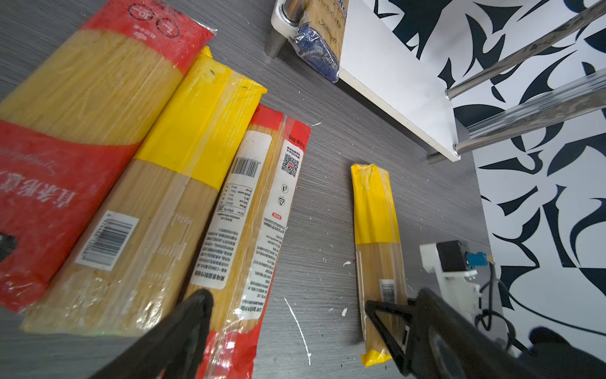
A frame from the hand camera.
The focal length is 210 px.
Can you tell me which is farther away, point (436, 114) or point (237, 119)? point (436, 114)
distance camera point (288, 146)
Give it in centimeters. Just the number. 27.6
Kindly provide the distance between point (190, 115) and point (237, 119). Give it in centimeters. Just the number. 4.9
